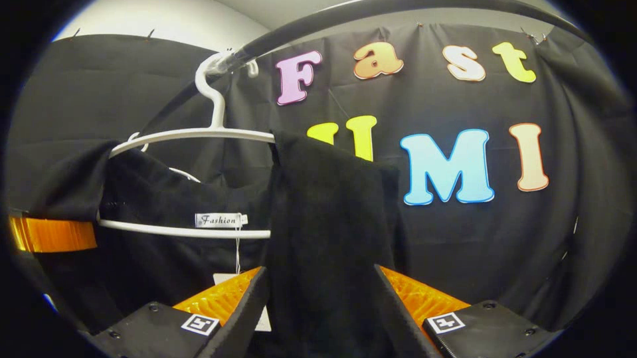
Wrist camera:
The spot at (391, 76) appears at a camera distance of 30 inches.
From the lens, the spot at (492, 182) is about 23 inches away.
In camera coordinates, the spot at (452, 180) has a depth of 26 inches.
Seen from the camera, the spot at (333, 133) lies at a depth of 34 inches.
The depth of the spot at (155, 188) is 7 inches.
